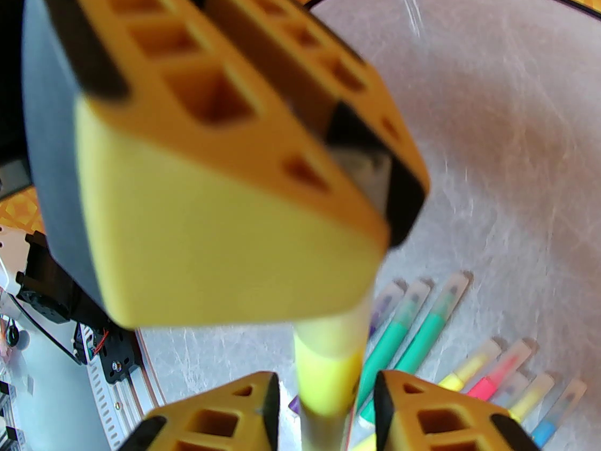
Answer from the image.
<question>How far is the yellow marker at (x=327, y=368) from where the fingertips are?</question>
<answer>The gap is 2.3 centimetres.</answer>
